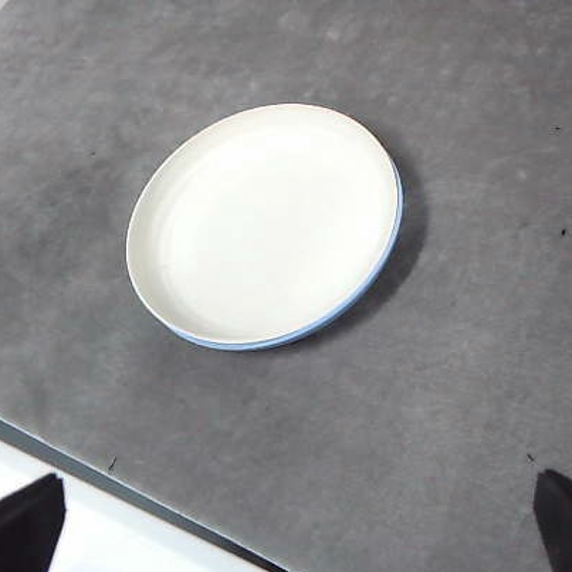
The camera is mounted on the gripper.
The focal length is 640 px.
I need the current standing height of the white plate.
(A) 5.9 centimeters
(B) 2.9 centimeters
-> (B) 2.9 centimeters
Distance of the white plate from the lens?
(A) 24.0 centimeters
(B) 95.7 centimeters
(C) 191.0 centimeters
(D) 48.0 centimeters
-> (D) 48.0 centimeters
